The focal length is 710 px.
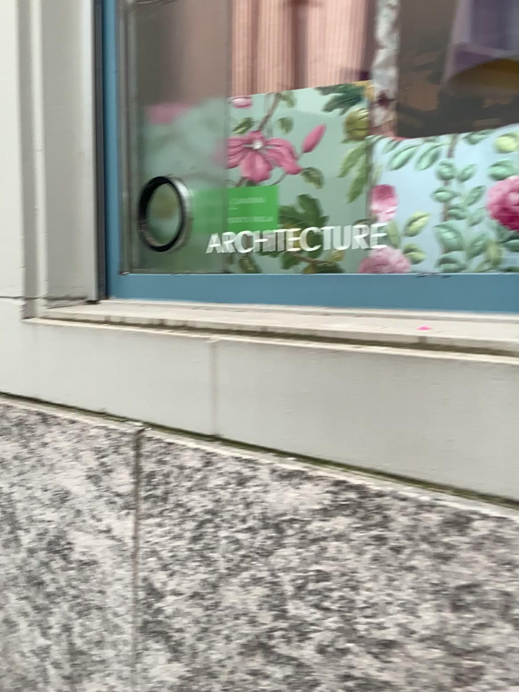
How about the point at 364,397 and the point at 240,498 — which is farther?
the point at 240,498

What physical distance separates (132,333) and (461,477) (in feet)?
1.77

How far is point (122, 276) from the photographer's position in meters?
1.32

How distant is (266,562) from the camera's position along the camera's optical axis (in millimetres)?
886

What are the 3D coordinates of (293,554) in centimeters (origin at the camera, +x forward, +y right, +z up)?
(86, 4, -25)

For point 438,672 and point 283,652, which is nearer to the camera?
point 438,672

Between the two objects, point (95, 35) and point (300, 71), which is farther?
point (300, 71)

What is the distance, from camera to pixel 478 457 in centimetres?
72

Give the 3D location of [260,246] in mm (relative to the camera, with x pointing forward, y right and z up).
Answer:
(1197, 2, 167)

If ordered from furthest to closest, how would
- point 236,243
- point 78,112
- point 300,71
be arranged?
point 300,71 > point 78,112 > point 236,243

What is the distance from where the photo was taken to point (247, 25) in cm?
147

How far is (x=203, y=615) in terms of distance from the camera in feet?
3.16

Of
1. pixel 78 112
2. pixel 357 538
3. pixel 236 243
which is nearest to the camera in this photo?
pixel 357 538

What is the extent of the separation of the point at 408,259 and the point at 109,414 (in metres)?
0.50

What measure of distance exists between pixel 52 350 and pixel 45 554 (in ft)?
1.12

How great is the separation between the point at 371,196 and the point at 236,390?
1.19 feet

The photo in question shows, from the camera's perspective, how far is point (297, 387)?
33.9 inches

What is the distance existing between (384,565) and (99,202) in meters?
0.86

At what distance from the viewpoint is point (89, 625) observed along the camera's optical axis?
3.70ft

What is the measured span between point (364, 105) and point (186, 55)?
497 millimetres

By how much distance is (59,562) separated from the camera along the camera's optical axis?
1.17m

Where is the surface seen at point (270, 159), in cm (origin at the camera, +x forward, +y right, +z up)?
(128, 2, 34)

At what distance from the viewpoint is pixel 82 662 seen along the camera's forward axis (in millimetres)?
1143
